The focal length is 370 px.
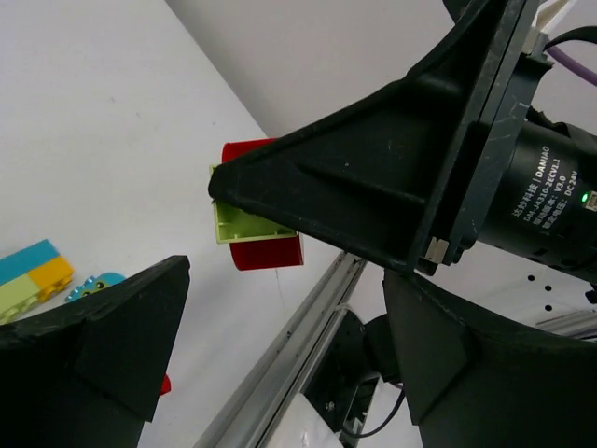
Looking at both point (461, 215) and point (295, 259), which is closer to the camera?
point (461, 215)

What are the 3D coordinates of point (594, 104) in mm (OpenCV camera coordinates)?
(456, -190, 559)

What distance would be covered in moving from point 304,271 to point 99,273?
0.329m

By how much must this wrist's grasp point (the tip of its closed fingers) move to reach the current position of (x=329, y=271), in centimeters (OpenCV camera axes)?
(6.4, 6.4, 53.1)

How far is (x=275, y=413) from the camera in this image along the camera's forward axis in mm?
453

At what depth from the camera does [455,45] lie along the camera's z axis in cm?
12.3

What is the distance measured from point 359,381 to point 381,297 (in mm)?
252

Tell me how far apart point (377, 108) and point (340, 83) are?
24.16 inches

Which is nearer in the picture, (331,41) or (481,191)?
(481,191)

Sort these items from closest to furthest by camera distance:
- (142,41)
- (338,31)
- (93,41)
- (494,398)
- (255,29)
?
(494,398) < (93,41) < (142,41) < (338,31) < (255,29)

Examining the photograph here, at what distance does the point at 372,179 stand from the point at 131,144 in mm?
447

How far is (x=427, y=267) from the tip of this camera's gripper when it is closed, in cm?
6.1

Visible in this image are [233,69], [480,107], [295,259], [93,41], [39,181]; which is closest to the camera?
[480,107]

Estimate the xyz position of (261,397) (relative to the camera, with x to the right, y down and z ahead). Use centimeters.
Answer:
(-4.6, 21.1, 45.3)

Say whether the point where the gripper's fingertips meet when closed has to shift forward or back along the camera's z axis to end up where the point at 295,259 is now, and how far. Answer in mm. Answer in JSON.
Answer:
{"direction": "forward", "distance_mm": 22}

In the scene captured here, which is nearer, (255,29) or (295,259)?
(295,259)

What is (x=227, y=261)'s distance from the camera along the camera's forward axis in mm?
508

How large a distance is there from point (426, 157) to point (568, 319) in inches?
28.33

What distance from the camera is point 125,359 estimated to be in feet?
0.319

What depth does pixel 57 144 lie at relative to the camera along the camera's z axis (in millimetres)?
413

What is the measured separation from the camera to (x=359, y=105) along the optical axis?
5.03 inches

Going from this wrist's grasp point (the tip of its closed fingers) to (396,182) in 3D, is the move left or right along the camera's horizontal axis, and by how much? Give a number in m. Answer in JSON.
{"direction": "right", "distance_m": 0.041}

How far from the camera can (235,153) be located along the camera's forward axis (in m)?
0.154

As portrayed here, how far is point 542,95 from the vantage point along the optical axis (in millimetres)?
579

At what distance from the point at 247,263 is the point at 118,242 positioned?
299mm

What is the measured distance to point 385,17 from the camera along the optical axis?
0.621 meters

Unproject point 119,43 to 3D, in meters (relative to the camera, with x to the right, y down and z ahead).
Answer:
(-0.283, -0.292, 0.574)
